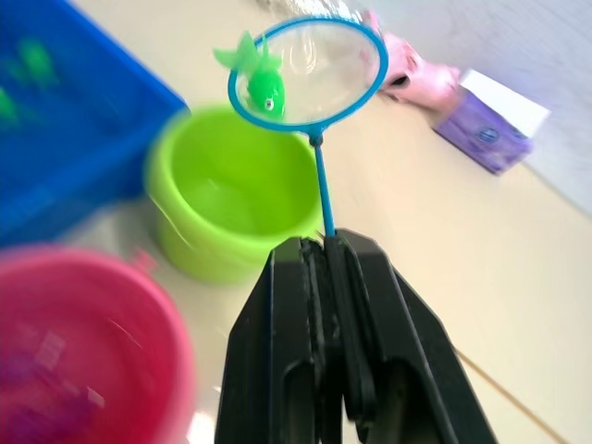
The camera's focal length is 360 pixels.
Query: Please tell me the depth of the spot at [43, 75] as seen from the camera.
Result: The spot at [43, 75] appears at a camera distance of 0.275 m.
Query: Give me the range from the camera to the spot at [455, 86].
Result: The distance from the camera to the spot at [455, 86] is 0.536 m.
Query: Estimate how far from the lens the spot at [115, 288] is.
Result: In camera coordinates, the spot at [115, 288] has a depth of 0.168 m.
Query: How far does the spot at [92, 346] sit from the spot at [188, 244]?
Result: Measured point to point, the spot at [188, 244] and the spot at [92, 346] are 0.072 m apart.
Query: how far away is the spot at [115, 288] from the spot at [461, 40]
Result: distance from the spot at [461, 40] to the spot at [115, 288] is roughly 0.622 m
